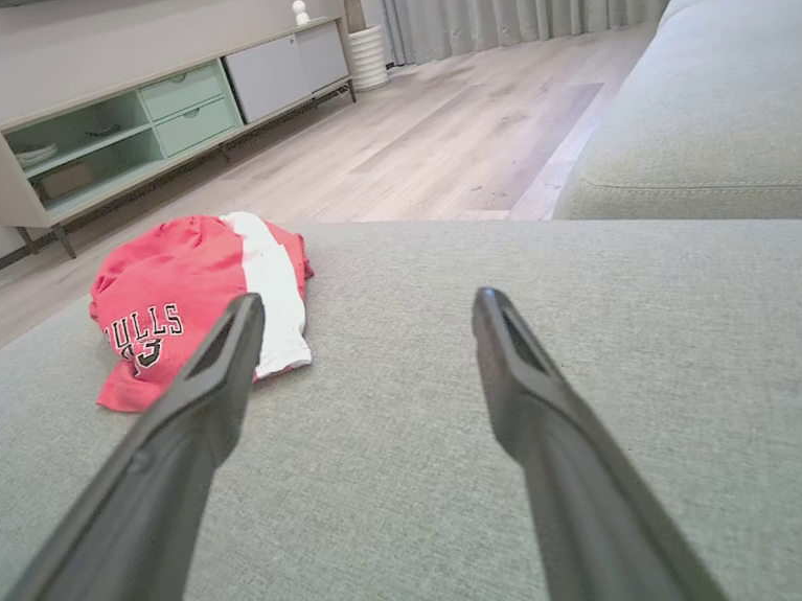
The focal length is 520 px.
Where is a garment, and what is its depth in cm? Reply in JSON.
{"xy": [205, 259], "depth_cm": 42.0}
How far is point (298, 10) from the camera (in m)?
2.965
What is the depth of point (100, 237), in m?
2.023
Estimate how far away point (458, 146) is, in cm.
183.9
